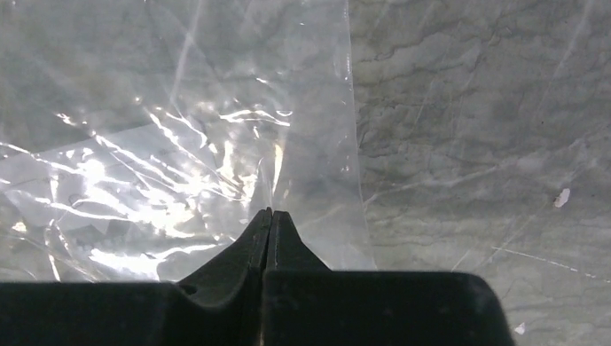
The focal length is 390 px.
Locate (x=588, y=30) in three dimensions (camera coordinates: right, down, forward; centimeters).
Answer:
(9.0, -4.5, 12.6)

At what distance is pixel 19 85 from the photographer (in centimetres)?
16.5

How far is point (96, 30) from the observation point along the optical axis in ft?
0.490

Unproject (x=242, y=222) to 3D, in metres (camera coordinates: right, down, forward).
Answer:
(-0.029, 0.023, 0.177)

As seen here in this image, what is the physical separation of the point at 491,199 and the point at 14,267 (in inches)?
10.03

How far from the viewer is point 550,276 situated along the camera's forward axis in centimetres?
16.4

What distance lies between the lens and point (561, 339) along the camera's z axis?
176 millimetres

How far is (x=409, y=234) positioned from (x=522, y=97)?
0.224 ft

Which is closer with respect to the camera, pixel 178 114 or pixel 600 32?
pixel 600 32

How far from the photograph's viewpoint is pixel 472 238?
6.38 inches

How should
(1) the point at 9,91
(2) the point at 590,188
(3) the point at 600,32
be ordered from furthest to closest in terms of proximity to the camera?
(1) the point at 9,91 → (2) the point at 590,188 → (3) the point at 600,32

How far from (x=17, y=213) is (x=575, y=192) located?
0.856ft

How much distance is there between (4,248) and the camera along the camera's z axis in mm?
211

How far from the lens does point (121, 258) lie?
19.8 cm

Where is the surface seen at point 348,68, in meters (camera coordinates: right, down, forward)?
(0.016, -0.038, 0.141)

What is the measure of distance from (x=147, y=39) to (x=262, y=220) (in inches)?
3.36

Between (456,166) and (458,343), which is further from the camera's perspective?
(456,166)

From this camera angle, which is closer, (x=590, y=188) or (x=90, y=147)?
(x=590, y=188)

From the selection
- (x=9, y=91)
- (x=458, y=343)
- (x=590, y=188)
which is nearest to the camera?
(x=458, y=343)

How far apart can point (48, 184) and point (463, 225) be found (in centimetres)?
19.6

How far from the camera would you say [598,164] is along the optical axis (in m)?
0.142

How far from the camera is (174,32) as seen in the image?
14.5 cm
